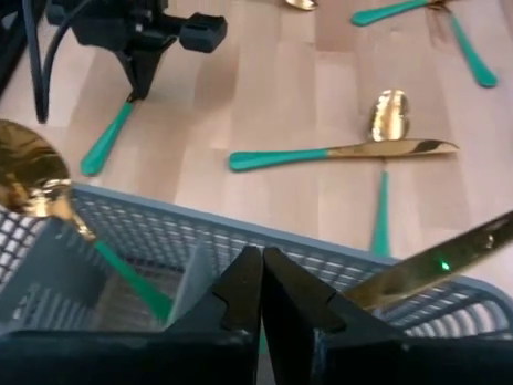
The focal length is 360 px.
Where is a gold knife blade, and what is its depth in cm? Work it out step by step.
Location: (461, 249)
Edge pixels: (442, 243), (456, 274)
Apparent span = sqrt((456 - 442)^2 + (274 - 243)^2) = 34 px
Actual span: about 1.5 cm
Depth = focal length * actual span / apparent span = 360 * 1.5 / 34 = 15.9 cm
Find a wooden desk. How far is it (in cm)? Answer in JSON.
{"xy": [301, 101], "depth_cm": 41.0}
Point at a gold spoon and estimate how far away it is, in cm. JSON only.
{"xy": [25, 178], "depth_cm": 18.8}
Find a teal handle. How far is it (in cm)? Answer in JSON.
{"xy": [294, 158], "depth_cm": 37.0}
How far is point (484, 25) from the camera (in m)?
0.445
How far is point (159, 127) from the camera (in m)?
0.406
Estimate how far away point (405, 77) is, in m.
0.415
